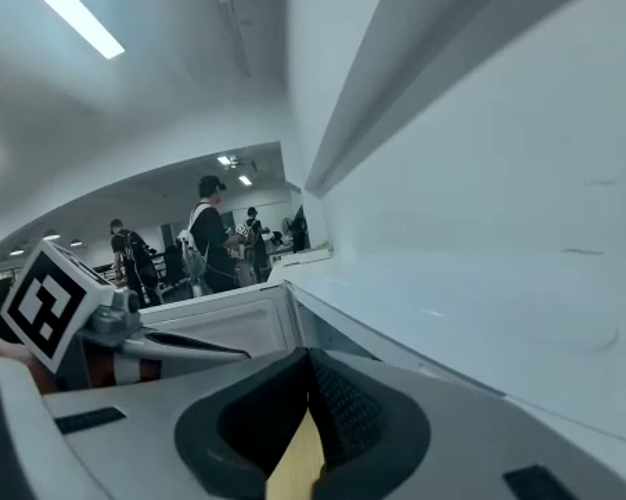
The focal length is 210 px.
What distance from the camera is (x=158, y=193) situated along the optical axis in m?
3.702

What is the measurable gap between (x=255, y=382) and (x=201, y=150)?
301.0 cm

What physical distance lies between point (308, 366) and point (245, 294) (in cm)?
27.8

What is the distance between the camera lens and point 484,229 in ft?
1.285

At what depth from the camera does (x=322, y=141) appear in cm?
107.1

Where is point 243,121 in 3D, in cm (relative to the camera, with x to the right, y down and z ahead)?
(-90.0, -166.7, 237.1)

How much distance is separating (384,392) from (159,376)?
0.147m

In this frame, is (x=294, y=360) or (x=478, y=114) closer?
(x=294, y=360)

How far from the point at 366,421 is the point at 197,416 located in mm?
58

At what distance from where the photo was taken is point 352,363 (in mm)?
89

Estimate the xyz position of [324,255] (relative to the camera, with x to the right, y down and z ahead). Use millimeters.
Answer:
(106, 50, 1867)

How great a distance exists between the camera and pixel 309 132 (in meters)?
1.404

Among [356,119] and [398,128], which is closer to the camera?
[398,128]

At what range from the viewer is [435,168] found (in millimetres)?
514

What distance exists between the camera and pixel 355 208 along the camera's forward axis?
1.290m

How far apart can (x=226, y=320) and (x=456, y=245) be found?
56.9 centimetres

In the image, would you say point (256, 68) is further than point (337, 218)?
Yes

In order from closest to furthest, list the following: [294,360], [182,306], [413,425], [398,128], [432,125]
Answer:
[413,425] < [294,360] < [182,306] < [432,125] < [398,128]

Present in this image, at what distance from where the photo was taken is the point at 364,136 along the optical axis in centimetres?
92.1

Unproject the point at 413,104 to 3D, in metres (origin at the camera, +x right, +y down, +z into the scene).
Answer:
(0.305, -0.439, 0.522)

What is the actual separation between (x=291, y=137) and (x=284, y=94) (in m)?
0.635

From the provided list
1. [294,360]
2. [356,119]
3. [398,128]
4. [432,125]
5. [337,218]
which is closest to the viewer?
[294,360]

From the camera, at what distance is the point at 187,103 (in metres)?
2.235
